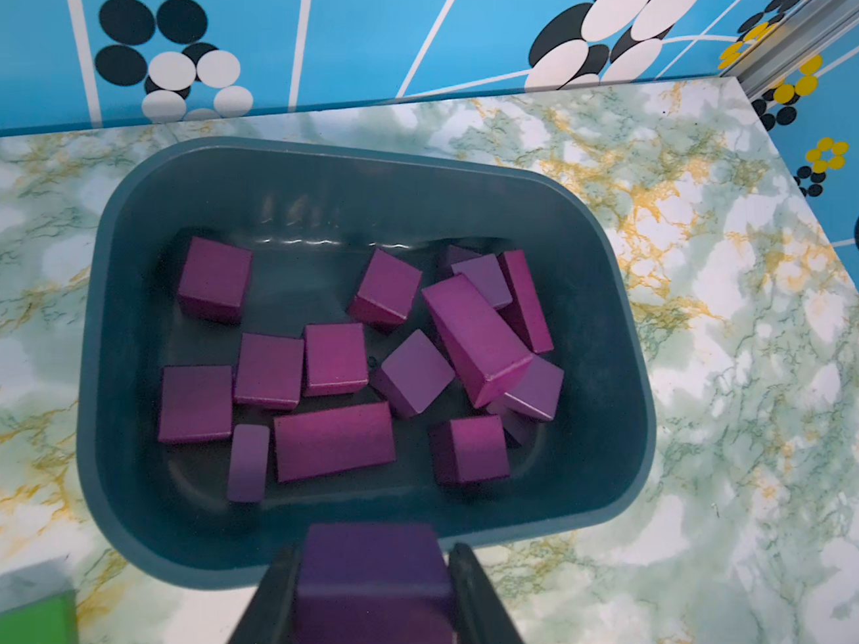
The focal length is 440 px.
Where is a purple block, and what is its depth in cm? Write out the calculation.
Position in the image: (374, 603)
Edges: (293, 630), (454, 630)
Span in the image = 454 - 293 = 161 px
True span: about 2.7 cm
Depth = focal length * true span / span in the image = 440 * 2.7 / 161 = 7.4 cm
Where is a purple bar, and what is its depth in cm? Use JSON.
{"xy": [326, 442], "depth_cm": 21.0}
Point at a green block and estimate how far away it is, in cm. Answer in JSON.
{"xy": [27, 639], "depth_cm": 16.4}
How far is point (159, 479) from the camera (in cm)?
19.2
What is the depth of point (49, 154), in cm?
23.2
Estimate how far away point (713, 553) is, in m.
0.277
